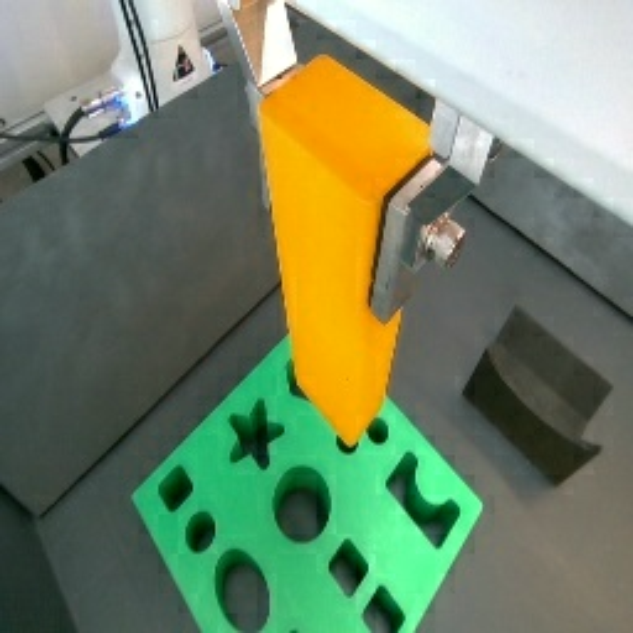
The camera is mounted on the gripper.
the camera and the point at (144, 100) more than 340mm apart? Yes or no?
Yes.

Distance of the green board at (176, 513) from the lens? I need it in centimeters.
34.2cm.

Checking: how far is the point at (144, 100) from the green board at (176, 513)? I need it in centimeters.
45.8cm.

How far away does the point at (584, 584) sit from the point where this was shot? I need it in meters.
0.367m.

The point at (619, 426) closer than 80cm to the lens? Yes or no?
Yes.

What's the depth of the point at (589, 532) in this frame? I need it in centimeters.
38.7cm.

